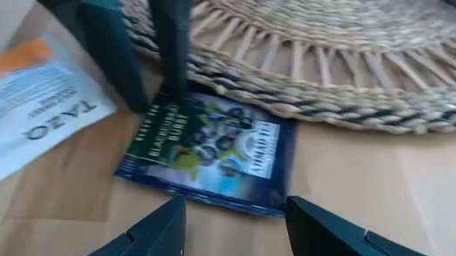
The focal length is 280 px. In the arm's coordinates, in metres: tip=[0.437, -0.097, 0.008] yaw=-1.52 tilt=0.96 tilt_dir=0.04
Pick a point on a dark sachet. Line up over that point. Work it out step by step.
Dark sachet: at (211, 149)
Where the gripper would land: (238, 220)
Gap right in the picture ≈ -0.011 m
Gap up in the picture ≈ 0.033 m
Picture right, in the arm's axes = (cos(yaw), sin(yaw)) = (cos(-1.52), sin(-1.52)) = (0.051, -0.999)
Picture up, in the arm's axes = (-sin(yaw), cos(yaw)) = (0.999, 0.051)
Move = gap right × picture right + gap up × picture up = -0.011 × (0.051, -0.999) + 0.033 × (0.999, 0.051) = (0.032, 0.013) m
Target = tip + move = (0.437, -0.097) + (0.032, 0.013) = (0.469, -0.084) m
Distance to move = √(0.032² + 0.013²) = 0.035 m
Lined up to begin with (within 0.02 m)? 0.035 ≥ 0.02, so no
